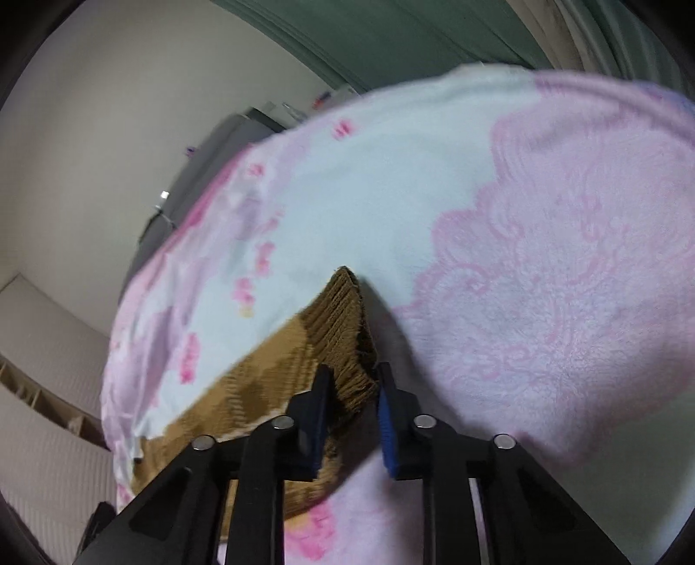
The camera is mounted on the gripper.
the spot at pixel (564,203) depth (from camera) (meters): 0.083
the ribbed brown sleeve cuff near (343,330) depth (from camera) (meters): 0.135
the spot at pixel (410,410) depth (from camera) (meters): 0.084
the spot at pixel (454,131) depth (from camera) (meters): 0.134
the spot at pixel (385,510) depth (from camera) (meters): 0.097
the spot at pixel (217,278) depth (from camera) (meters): 0.329
